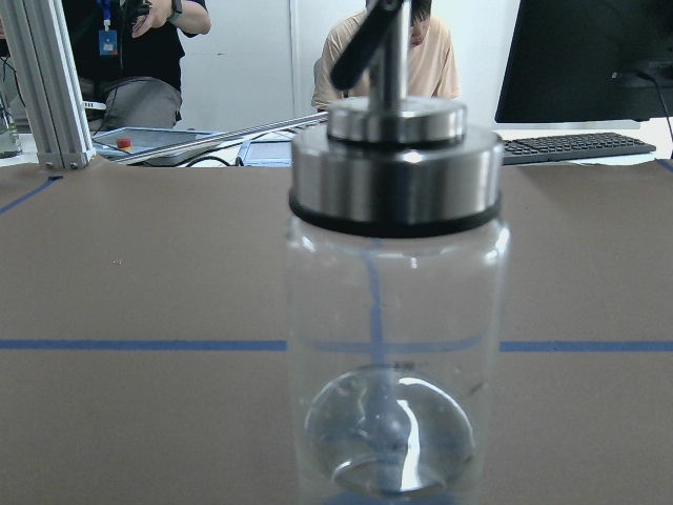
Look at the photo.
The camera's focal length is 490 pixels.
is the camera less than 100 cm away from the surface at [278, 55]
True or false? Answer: false
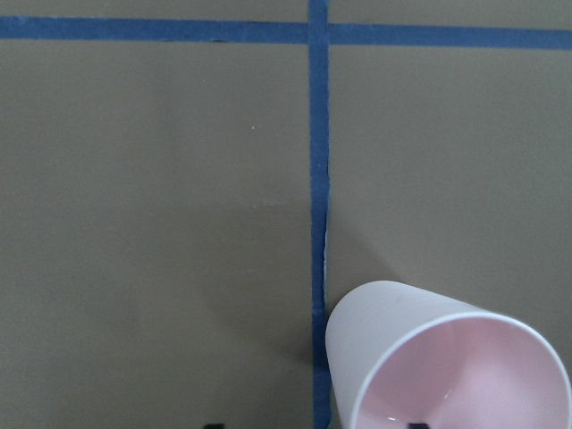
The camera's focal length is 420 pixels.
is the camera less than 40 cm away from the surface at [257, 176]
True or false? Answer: true
